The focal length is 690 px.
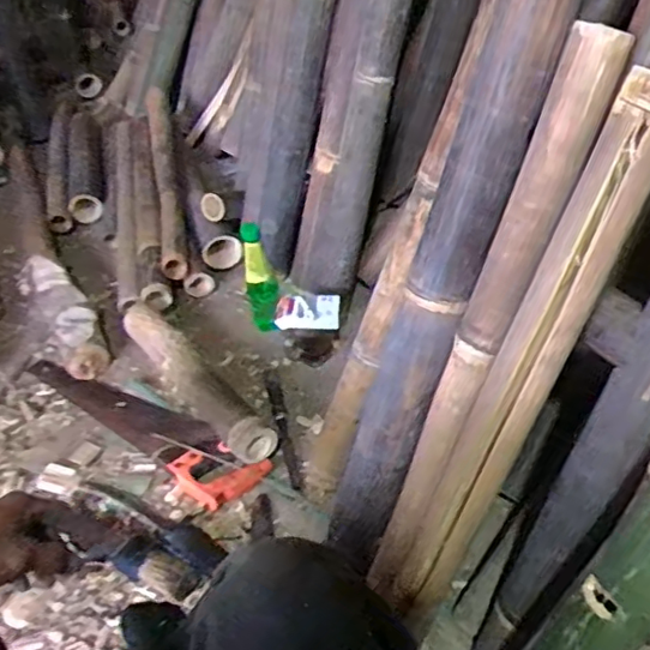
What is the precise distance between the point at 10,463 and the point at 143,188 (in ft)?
2.019

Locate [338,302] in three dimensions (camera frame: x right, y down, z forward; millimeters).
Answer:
(22, -36, 1099)

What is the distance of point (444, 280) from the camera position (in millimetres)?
648

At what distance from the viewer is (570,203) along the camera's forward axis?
1.858 feet

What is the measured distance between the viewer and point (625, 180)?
0.525m

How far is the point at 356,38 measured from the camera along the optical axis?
3.317 ft

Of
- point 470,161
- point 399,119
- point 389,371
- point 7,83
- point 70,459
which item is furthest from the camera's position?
point 7,83

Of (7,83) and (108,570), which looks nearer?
(108,570)

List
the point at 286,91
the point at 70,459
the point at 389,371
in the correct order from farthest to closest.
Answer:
the point at 286,91 → the point at 70,459 → the point at 389,371

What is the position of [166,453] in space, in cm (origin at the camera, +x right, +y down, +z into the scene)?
(-23.1, 18.7, 99.8)

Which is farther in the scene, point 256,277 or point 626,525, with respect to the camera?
point 256,277

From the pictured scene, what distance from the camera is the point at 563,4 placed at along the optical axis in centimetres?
53.9

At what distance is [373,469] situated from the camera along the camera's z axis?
2.458 feet

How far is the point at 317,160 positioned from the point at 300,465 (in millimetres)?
500

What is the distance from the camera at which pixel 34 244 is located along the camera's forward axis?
142.6 cm

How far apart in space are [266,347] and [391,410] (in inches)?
18.23

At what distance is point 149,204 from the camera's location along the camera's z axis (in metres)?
1.324

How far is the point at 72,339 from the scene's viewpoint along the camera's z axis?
3.658 ft

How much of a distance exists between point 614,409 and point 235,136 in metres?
1.102

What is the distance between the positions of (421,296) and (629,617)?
12.42 inches

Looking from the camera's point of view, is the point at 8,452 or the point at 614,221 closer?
the point at 614,221

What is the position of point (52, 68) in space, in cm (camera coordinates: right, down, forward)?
(-78.9, -74.1, 198.7)

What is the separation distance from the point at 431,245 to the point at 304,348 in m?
0.509
